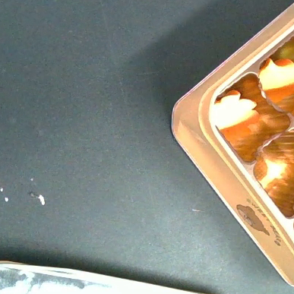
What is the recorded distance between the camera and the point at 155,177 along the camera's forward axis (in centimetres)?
22.8

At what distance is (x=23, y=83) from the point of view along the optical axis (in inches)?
8.01

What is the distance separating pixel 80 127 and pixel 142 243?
88mm

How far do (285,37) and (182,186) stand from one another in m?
0.117

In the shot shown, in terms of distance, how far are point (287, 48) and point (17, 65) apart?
169mm

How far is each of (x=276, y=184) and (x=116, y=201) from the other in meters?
0.108

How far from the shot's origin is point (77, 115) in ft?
0.699

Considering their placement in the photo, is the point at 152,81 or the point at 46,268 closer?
the point at 46,268

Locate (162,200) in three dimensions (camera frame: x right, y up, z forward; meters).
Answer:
(0.011, -0.037, 0.230)

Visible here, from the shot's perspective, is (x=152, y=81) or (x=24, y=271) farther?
(x=152, y=81)

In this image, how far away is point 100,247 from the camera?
0.714 ft

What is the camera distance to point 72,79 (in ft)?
0.695

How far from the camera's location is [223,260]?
0.799 feet

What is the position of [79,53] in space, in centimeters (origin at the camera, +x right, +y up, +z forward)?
(-4.4, 6.1, 21.3)

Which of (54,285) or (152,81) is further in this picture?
(152,81)

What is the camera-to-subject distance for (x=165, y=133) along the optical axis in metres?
0.230

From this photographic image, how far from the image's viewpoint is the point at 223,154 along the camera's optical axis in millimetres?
188
